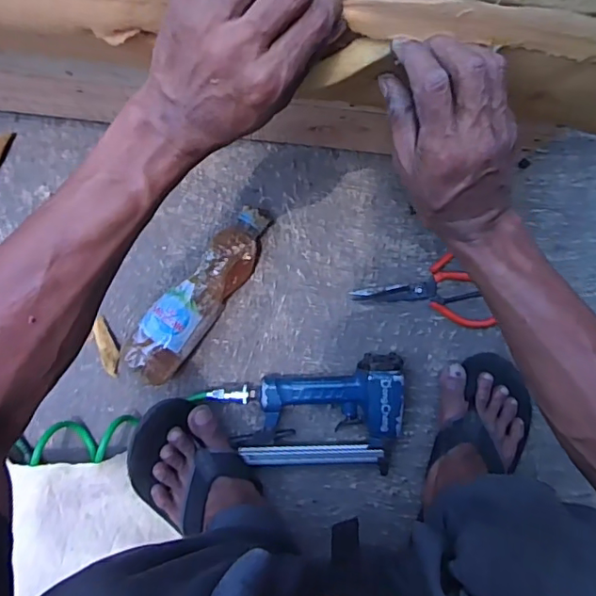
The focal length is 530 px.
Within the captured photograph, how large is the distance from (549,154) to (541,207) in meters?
0.070

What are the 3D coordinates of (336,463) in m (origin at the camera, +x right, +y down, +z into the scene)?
(0.048, 0.202, 0.656)

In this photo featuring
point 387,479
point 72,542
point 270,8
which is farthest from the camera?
point 387,479

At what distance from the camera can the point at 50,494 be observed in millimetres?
593

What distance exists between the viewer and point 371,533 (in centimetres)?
67.1

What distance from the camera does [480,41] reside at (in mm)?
338

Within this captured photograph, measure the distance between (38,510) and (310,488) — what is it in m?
0.303

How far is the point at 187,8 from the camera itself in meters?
0.297

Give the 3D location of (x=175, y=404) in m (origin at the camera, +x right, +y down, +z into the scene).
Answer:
(-0.139, 0.121, 0.617)

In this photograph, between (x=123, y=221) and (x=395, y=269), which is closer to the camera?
(x=123, y=221)

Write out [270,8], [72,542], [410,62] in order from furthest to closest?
[72,542], [410,62], [270,8]

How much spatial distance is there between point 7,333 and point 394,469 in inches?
19.72

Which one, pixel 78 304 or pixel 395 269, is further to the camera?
pixel 395 269

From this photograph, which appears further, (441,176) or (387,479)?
(387,479)

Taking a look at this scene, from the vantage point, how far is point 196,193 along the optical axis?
653 millimetres

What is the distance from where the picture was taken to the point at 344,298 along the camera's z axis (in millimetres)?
664

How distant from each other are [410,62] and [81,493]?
1.833 ft

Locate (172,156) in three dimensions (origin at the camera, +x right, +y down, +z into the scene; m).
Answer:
(-0.080, -0.091, 0.341)

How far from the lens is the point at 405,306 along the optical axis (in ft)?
2.182

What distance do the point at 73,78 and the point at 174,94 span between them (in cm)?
25.7

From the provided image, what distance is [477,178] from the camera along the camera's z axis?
0.347 meters

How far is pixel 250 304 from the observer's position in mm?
664

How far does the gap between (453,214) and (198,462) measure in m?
0.415
